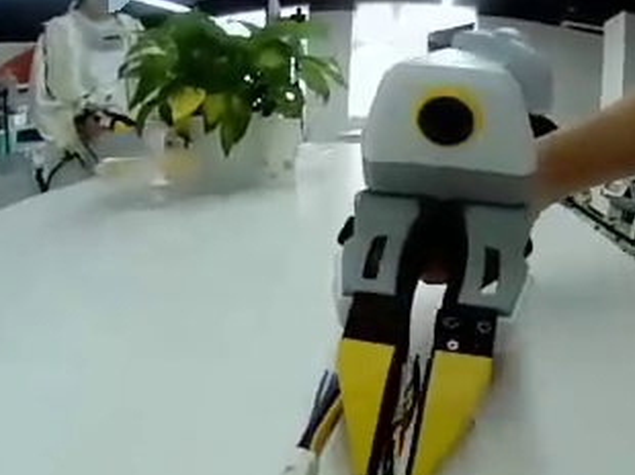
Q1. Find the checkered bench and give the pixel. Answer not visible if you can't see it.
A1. not visible

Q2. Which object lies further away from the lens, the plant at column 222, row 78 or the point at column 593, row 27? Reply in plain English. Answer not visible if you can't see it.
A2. I think the point at column 593, row 27.

